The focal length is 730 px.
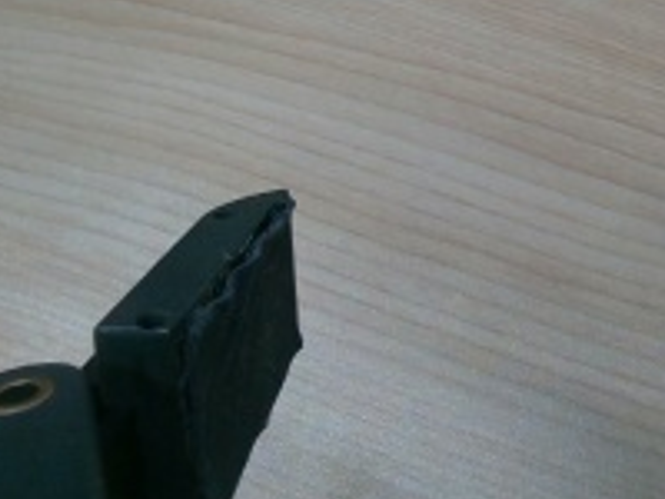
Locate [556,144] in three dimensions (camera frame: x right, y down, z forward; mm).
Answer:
(54, -25, 167)

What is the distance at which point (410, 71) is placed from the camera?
18.6cm

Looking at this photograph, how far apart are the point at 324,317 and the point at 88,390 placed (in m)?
0.08

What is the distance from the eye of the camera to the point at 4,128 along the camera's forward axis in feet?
0.62

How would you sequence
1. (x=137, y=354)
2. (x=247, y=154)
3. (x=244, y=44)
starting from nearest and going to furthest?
(x=137, y=354) → (x=247, y=154) → (x=244, y=44)

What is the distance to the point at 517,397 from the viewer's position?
136mm

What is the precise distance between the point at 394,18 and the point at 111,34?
77mm

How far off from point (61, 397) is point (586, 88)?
5.83 inches

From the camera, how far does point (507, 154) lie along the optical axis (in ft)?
0.55

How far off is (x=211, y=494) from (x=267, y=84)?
132 mm

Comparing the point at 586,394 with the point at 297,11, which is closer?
the point at 586,394

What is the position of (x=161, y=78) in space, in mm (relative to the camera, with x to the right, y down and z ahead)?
(-43, -44, 194)

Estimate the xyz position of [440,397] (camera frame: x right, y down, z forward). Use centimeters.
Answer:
(2.1, 2.8, 13.8)

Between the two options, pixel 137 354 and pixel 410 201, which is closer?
pixel 137 354

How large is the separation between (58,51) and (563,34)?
5.33 inches

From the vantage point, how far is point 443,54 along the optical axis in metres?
0.19

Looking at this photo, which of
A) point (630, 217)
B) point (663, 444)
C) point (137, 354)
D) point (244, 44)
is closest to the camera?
point (137, 354)

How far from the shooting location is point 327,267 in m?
0.16

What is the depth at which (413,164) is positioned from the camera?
0.555 ft

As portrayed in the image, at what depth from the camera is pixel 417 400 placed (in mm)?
139

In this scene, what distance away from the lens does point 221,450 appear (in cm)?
7.8

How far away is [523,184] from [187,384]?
0.11 metres

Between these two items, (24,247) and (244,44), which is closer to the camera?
(24,247)
